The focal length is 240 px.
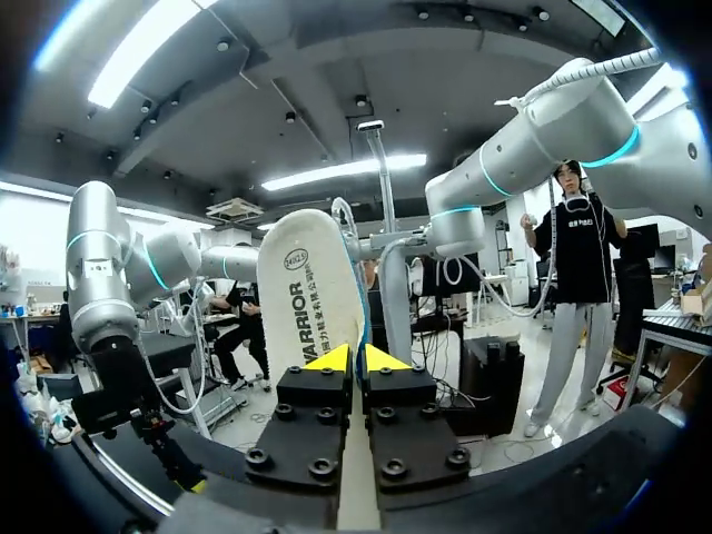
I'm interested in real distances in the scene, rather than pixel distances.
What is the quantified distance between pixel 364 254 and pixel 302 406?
0.926 m

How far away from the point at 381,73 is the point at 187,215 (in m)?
4.567

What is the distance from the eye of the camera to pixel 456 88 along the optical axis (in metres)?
2.330

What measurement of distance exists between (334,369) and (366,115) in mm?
3656

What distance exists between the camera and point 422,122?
323.3cm

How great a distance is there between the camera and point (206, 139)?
2767mm

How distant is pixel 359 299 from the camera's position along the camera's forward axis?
0.425 feet

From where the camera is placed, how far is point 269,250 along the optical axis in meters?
0.153

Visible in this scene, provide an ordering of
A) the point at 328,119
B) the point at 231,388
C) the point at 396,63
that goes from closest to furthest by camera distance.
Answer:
the point at 231,388 < the point at 396,63 < the point at 328,119

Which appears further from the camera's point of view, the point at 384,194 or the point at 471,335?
the point at 471,335

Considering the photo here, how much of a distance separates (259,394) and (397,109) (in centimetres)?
395.1

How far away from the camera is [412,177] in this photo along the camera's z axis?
4914mm

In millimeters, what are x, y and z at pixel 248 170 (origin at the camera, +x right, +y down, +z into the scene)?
(-2201, -1818, 4114)

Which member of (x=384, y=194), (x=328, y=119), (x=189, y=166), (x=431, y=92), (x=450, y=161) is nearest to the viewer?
(x=384, y=194)

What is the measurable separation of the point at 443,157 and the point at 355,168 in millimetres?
2318

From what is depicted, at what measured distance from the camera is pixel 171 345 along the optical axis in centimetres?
96.8

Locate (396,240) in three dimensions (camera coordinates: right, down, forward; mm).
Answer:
(144, -77, 880)

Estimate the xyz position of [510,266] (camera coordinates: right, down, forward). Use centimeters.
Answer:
(339.2, 11.6, 448.1)

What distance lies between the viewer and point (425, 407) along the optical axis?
67 millimetres

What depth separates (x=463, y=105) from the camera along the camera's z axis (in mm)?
2682

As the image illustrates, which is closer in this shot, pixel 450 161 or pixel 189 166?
pixel 189 166

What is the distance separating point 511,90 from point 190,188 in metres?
6.216

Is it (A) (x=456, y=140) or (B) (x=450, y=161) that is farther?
(B) (x=450, y=161)
